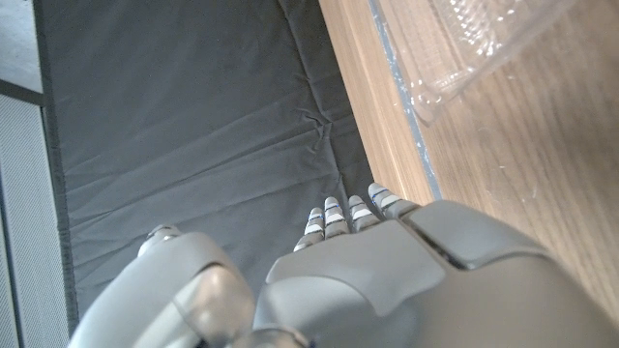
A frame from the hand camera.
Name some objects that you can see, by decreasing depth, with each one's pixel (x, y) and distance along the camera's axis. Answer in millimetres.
1. black cloth: [230, 121], 559 mm
2. clear plastic tray: [439, 47], 162 mm

